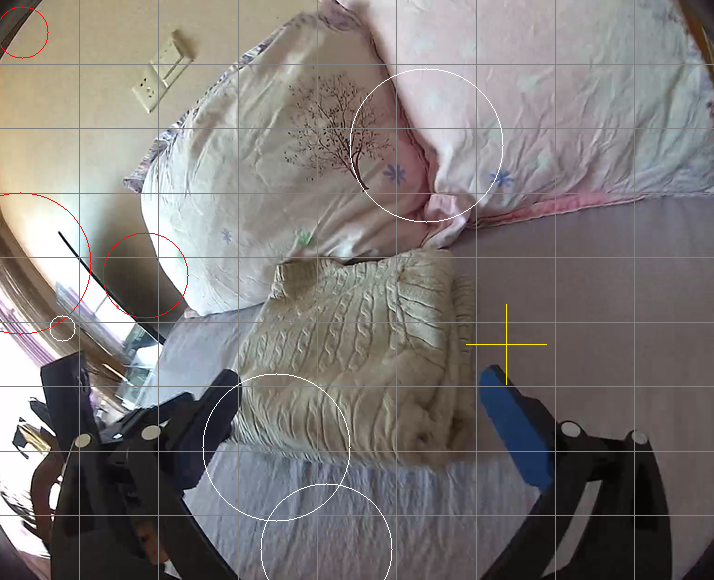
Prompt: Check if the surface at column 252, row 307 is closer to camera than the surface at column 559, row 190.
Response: nope

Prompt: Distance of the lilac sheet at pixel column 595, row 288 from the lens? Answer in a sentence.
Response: The lilac sheet at pixel column 595, row 288 lies at roughly 18.7 cm from the camera.

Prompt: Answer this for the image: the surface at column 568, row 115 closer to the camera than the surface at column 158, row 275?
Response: yep

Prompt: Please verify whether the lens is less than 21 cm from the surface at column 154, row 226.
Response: nope

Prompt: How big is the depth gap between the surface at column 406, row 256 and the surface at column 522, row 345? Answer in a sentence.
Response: The range offset of the surface at column 406, row 256 beyond the surface at column 522, row 345 is 6.9 cm.

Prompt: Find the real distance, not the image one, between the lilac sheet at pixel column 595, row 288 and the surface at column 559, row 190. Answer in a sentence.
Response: The segment joining the lilac sheet at pixel column 595, row 288 and the surface at column 559, row 190 has a length of 12.0 cm.

